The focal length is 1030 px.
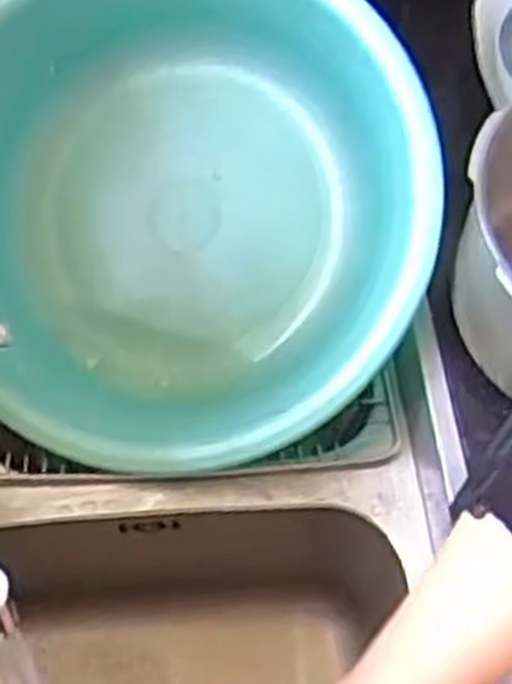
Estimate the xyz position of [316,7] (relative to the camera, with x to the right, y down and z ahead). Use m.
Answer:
(0.042, -0.237, 0.726)

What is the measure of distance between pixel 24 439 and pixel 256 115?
312 mm

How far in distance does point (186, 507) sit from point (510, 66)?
1.387 ft

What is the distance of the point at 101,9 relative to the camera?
2.462 feet

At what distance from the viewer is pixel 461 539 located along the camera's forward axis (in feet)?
1.602

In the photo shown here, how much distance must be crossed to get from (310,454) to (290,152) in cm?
24.4

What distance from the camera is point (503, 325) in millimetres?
688

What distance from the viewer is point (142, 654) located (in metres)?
0.837

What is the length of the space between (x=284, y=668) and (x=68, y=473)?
24.3 cm

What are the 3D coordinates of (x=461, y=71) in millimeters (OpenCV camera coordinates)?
(194, -259, 999)

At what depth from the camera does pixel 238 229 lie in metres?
0.844

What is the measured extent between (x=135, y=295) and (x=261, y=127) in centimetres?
16.8

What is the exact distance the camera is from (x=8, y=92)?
2.525ft

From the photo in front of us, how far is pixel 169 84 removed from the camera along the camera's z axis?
2.647 ft

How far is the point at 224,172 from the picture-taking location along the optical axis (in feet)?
2.745

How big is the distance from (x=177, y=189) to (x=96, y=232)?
2.95 inches

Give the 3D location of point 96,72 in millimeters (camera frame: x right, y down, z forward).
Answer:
(-125, -210, 788)

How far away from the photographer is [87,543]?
32.61 inches
